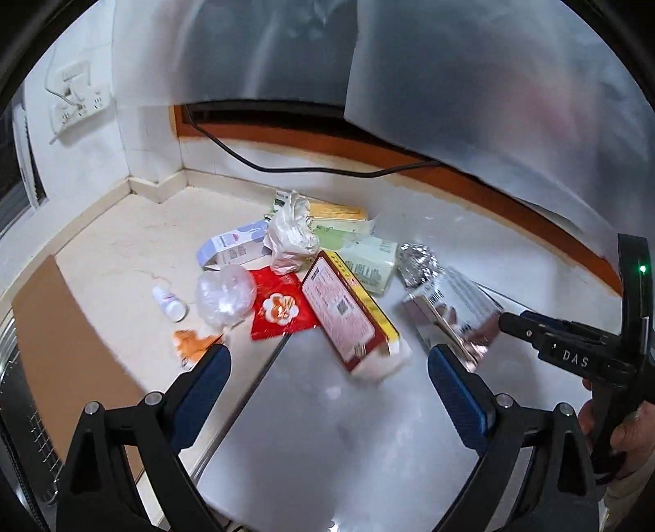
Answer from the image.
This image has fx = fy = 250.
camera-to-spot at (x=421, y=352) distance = 25.9 centimeters.
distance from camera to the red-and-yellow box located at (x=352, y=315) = 22.7 centimeters.
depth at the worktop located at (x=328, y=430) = 19.7 centimeters.
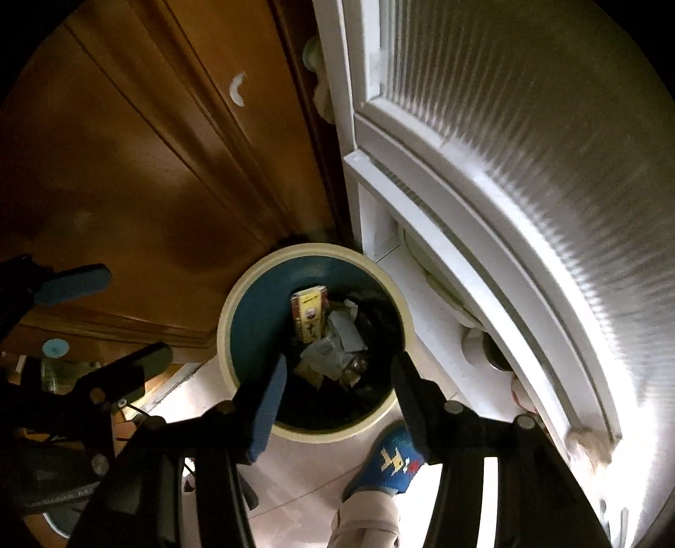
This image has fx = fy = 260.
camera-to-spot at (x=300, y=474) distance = 45.9 centimeters.
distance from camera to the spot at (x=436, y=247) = 13.8 centimeters.
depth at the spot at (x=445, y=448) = 6.2 centimeters.
